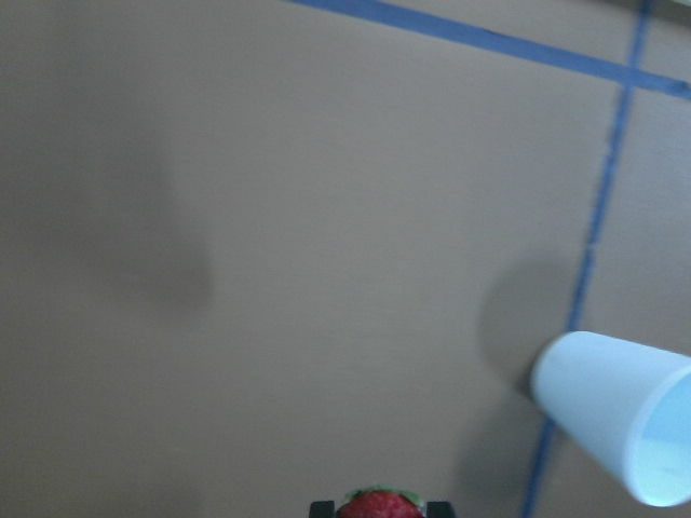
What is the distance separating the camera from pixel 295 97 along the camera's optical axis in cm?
23.2

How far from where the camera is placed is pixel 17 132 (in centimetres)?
20.0

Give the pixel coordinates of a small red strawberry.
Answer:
[379,505]

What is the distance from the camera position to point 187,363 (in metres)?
0.239

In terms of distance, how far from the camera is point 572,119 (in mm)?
284

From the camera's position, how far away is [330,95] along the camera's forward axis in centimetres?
23.7

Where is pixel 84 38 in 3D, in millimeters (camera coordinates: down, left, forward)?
(-90, 105, 201)

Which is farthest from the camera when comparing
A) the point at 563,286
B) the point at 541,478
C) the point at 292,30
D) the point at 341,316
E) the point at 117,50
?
the point at 541,478

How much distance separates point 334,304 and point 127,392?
106 millimetres

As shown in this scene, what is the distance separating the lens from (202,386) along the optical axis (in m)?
0.244

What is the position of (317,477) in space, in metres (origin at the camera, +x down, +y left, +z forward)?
(0.118, 0.015, 0.275)

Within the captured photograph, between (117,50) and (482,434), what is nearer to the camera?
(117,50)

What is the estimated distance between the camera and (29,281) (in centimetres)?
21.1

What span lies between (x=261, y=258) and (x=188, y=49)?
0.318 ft

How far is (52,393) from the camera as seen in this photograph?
0.729 feet

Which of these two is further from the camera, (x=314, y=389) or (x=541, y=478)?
(x=541, y=478)

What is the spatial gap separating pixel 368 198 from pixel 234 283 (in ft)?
0.257

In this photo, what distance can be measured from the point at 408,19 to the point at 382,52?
0.020 meters
